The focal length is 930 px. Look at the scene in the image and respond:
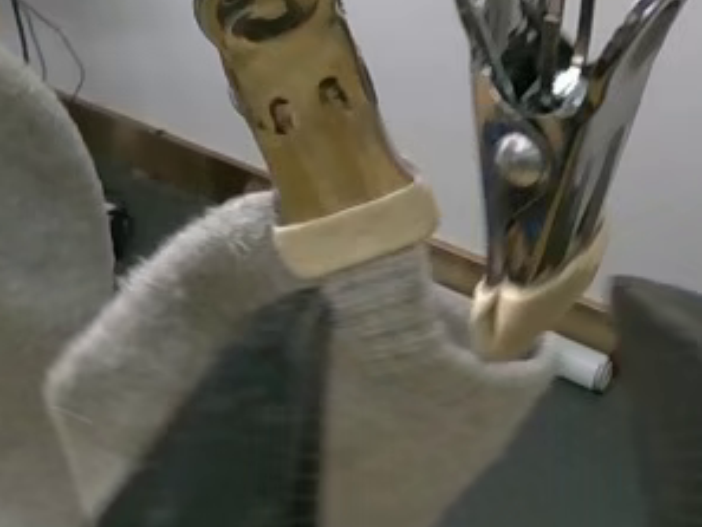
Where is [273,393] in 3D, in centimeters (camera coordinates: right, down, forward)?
(-0.7, 1.1, 8.0)

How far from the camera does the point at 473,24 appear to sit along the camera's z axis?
0.117m

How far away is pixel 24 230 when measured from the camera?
21.2cm

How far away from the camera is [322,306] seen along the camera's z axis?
0.098 meters

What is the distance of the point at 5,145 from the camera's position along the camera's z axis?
20.2cm

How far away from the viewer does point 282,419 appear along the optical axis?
7.7cm

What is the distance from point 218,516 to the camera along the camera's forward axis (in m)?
0.067

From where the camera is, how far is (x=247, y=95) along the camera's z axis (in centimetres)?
12.2

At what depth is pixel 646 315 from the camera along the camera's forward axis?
0.306ft

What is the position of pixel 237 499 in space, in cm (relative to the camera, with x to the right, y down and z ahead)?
(-0.8, 1.7, 6.9)

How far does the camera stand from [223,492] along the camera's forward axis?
0.228 feet
